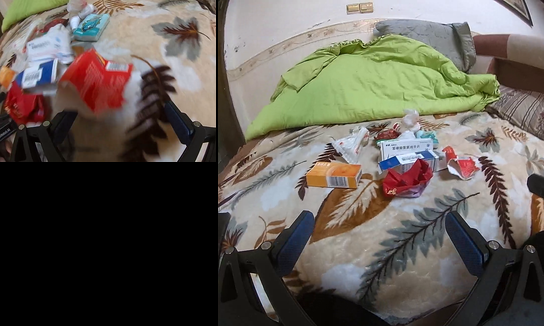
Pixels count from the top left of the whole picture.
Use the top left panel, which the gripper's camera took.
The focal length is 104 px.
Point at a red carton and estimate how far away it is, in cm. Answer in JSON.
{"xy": [98, 82], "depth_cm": 12.6}
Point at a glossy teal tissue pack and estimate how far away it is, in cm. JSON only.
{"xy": [91, 27], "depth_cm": 18.0}
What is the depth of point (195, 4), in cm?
27.9
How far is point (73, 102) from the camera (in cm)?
10.3
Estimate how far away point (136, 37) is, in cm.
18.2
